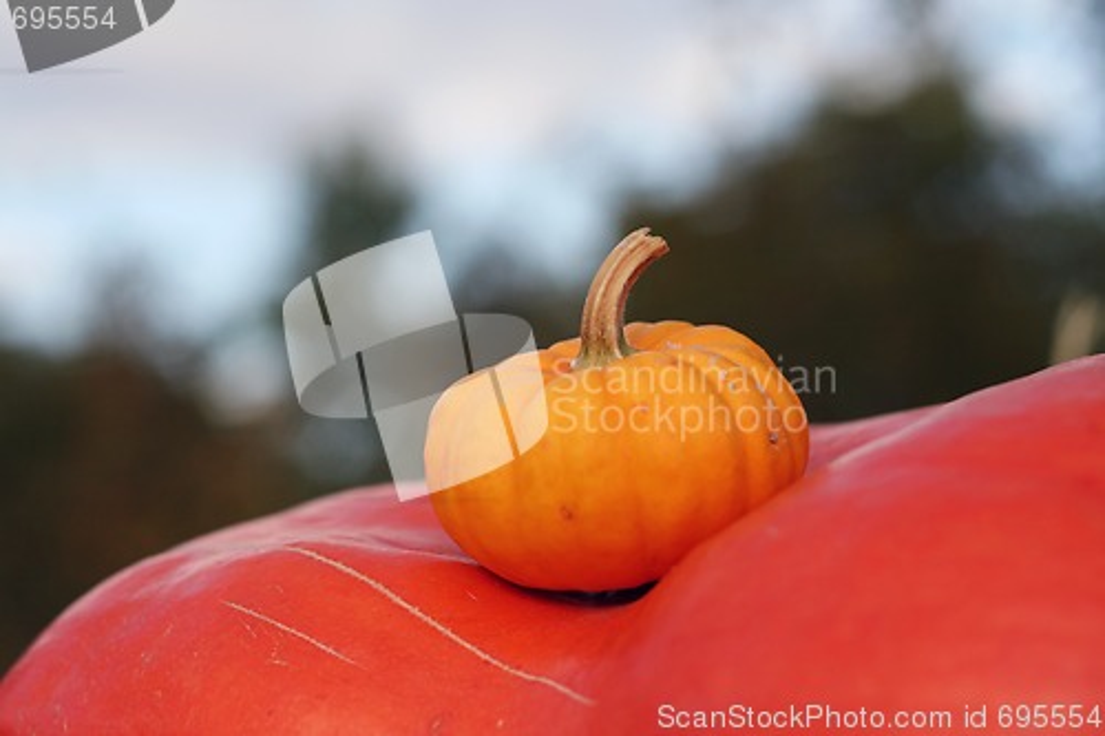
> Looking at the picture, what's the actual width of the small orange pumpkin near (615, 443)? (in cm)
Around 7.6 centimeters across.
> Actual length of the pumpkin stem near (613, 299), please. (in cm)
It's about 3.2 centimeters long.
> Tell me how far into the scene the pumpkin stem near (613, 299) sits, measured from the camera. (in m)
The depth is 0.436 meters.
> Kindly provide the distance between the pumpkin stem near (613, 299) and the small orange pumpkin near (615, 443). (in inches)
About 1.4 inches, straight-line.
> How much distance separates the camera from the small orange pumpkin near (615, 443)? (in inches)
16.4 inches or so.
